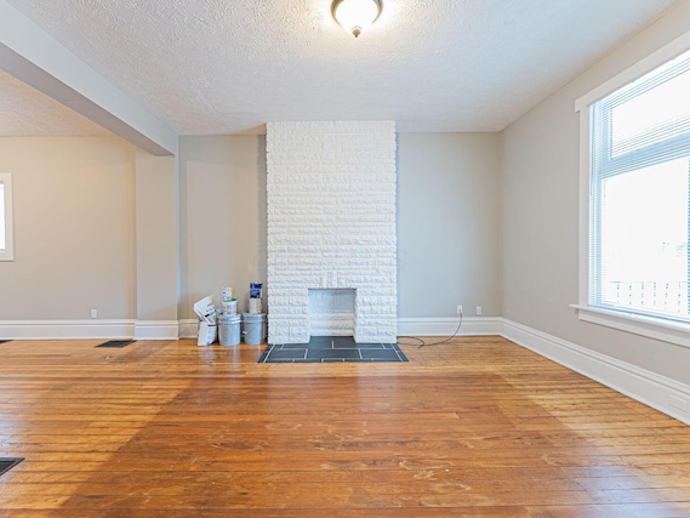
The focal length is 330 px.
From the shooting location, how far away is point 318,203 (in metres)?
4.09

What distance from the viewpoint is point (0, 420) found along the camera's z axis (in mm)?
2150

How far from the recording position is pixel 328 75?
9.73 ft

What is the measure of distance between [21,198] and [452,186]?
18.7ft

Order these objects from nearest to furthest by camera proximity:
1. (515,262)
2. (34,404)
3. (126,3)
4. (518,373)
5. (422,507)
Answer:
1. (422,507)
2. (126,3)
3. (34,404)
4. (518,373)
5. (515,262)

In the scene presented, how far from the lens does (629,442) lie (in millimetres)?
2031

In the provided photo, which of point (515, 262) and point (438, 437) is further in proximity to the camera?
point (515, 262)

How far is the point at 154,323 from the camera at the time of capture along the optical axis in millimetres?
4233

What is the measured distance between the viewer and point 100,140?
4272 millimetres

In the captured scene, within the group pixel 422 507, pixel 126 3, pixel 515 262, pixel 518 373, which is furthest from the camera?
pixel 515 262

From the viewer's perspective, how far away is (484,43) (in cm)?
254

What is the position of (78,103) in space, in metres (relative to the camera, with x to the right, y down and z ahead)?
(-2.26, -1.31, 2.72)

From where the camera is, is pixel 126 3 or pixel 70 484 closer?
pixel 70 484

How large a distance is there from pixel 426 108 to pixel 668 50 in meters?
1.89

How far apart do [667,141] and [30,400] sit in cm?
498

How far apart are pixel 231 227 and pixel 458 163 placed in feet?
10.3

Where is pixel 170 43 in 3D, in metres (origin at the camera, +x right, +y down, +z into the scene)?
(-1.29, -1.59, 2.40)

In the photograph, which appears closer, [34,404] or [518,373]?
[34,404]

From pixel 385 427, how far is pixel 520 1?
2804 mm

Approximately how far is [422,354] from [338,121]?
113 inches

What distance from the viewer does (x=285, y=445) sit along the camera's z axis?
1915mm

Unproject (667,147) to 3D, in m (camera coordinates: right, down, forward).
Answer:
(2.19, -0.76, 2.40)

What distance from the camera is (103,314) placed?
169 inches
